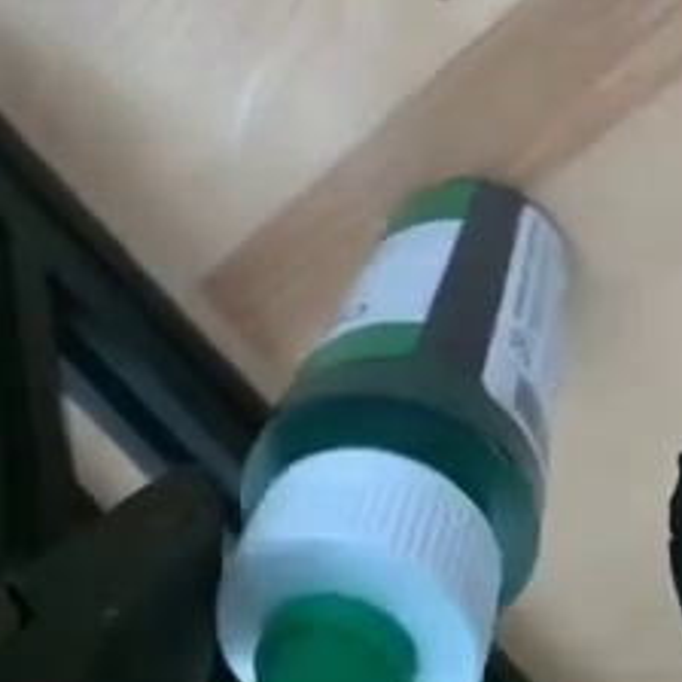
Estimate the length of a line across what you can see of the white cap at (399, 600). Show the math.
Real span ≈ 2.7 cm
Edges: (245, 539), (491, 637)
Apparent span = √((491 − 245)² + (637 − 539)²) = 265 px
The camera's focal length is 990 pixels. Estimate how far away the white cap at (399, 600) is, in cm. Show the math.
Distance from the camera = focal length × real span ÷ apparent span = 990 × 2.7 ÷ 265 = 10.1 cm
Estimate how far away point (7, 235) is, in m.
0.187
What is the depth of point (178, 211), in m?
0.204
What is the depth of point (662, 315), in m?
0.182
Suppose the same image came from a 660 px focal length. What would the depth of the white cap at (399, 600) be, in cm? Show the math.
Distance from the camera = focal length × real span ÷ apparent span = 660 × 2.7 ÷ 265 = 6.7 cm
